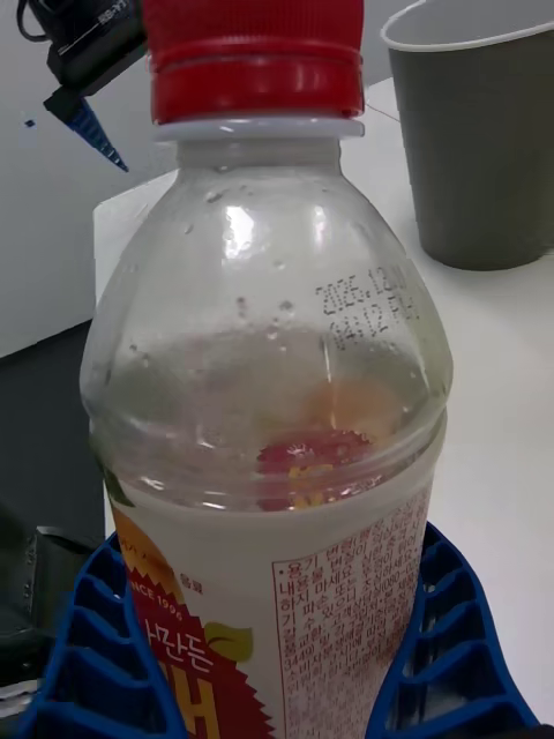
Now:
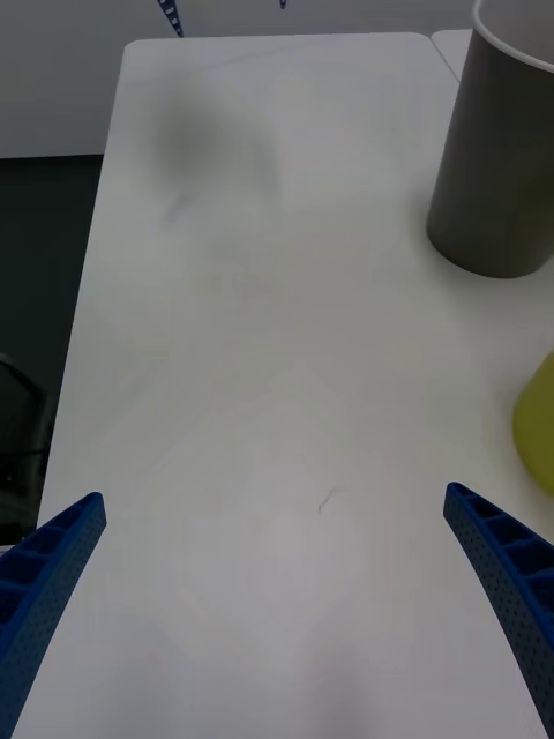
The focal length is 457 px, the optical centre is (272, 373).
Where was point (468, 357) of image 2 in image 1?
[523, 357]
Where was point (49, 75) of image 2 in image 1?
[43, 266]
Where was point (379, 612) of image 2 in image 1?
out of view
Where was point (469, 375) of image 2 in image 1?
[534, 376]
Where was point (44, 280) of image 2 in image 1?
[85, 443]
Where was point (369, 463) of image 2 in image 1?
[466, 515]
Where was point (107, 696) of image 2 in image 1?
out of view
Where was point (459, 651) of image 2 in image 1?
out of view
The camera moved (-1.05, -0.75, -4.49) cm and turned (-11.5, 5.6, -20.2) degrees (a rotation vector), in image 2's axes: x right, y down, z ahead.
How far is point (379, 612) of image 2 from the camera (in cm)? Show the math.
Same point in image 1: out of view, so can't triangulate
Estimated depth ≈ 33.6 cm
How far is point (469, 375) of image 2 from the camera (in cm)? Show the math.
Same point in image 1: (534, 376)
Lens distortion: small
Corrected for the turn = (534, 376) rotated by (11.5, -5.6, 20.2) degrees = (478, 366)
Disparity in x = 478 - 469 = 9 px, too small to triangulate
Estimated depth ≈ 45.5 cm
